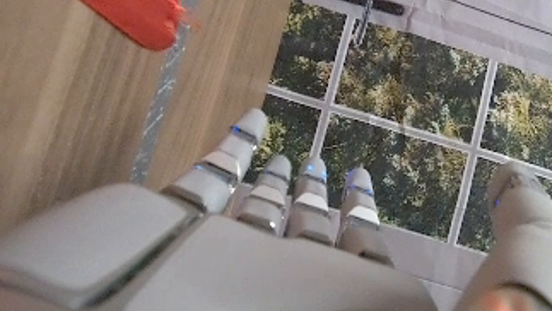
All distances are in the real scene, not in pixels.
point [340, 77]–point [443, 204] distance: 0.203 metres.
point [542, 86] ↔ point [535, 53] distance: 0.042 metres.
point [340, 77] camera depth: 0.490 metres.
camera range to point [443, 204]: 0.456 metres.
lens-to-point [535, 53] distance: 0.441 metres.
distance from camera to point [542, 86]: 0.438 metres.
